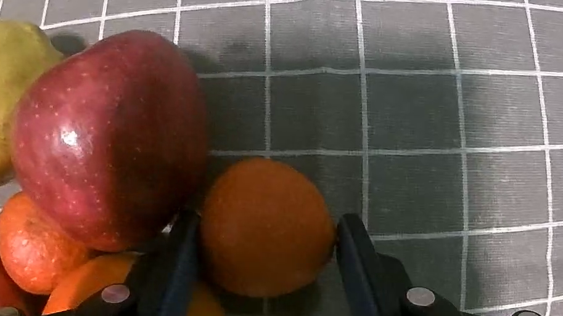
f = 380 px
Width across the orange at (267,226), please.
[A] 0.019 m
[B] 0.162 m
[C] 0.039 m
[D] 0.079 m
[C]
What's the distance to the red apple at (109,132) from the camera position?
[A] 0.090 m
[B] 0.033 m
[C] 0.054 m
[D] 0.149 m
[A]
